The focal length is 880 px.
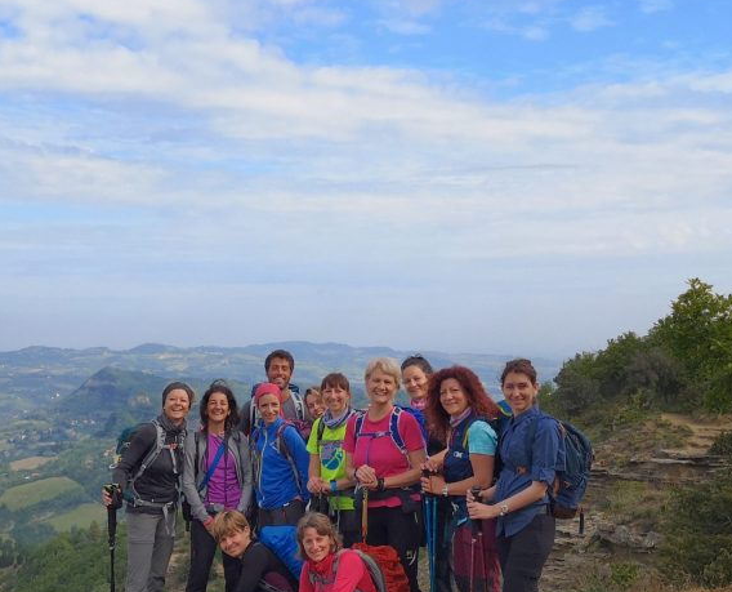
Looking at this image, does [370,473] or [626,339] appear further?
[626,339]

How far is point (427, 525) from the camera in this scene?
20.2 feet

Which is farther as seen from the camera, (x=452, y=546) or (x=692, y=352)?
(x=692, y=352)

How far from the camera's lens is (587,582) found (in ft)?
39.3

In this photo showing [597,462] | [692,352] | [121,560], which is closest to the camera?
[692,352]

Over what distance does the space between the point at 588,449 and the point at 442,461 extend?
1.01 meters

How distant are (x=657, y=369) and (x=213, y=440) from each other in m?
21.8

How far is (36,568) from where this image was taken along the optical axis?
40.1 meters

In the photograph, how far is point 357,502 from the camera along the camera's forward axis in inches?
246

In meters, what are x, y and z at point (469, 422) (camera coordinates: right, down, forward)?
(0.70, 0.85, 5.88)

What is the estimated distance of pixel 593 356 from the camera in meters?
30.1

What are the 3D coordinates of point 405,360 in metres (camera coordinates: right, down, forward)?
(0.32, 0.52, 7.06)

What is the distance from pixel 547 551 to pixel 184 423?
3.13m

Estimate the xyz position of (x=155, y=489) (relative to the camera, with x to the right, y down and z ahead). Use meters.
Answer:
(-1.64, 1.51, 6.83)

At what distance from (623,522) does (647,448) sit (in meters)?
4.31

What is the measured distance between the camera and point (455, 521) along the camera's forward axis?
608cm

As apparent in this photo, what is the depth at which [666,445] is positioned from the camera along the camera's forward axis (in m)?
18.6

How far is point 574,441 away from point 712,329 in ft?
22.4

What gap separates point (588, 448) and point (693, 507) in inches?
297

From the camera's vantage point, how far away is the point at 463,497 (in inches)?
233

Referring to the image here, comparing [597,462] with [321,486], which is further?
[597,462]

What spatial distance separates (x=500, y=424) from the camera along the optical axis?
5.79 metres

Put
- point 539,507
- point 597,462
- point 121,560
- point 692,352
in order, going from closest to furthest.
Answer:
point 539,507 < point 692,352 < point 597,462 < point 121,560
